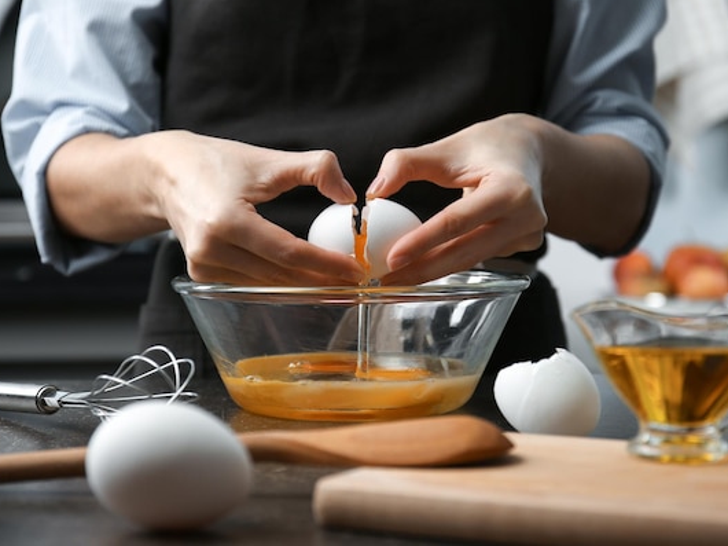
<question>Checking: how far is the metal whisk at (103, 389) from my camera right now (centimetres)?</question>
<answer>98.8</answer>
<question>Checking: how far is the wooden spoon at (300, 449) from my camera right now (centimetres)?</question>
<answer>79.2</answer>
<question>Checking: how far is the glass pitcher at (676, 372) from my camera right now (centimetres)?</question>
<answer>79.1</answer>
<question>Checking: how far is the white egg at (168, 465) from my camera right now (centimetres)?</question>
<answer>70.6</answer>
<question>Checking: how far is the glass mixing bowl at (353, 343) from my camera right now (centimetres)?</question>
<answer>95.0</answer>
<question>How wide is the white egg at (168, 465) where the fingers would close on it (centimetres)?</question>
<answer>4.7</answer>
